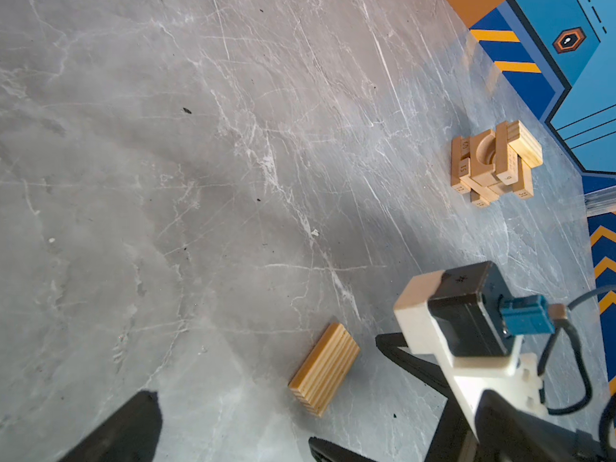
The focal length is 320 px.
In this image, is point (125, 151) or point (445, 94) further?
point (445, 94)

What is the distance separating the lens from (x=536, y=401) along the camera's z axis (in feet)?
0.500

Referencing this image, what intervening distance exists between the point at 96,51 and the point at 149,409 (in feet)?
0.740

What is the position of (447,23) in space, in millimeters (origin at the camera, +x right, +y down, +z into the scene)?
(239, -331, 537)

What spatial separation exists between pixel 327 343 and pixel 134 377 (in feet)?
0.432

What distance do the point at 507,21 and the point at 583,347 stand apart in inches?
22.09

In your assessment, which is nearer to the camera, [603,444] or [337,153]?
[603,444]

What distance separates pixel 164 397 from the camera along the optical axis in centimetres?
20.2

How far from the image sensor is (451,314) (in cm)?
14.1

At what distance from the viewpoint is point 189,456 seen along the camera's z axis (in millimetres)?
203

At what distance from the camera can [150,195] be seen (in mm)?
220

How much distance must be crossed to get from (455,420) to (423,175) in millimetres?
285

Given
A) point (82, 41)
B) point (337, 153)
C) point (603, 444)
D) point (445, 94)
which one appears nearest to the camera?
point (603, 444)

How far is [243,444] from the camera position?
22.1 centimetres

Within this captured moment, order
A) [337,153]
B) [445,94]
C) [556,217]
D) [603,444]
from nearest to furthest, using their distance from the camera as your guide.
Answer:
1. [603,444]
2. [337,153]
3. [445,94]
4. [556,217]

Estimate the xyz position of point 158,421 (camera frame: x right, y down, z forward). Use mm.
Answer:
(-44, 52, 98)

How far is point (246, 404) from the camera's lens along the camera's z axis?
0.227 metres

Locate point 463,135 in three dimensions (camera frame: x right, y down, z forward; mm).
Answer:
(237, -137, 484)

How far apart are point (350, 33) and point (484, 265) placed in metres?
0.332

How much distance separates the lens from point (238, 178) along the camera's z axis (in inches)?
10.20

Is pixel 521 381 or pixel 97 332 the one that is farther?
pixel 97 332

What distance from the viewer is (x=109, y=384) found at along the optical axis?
0.189 meters

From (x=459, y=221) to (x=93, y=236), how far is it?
40.4cm
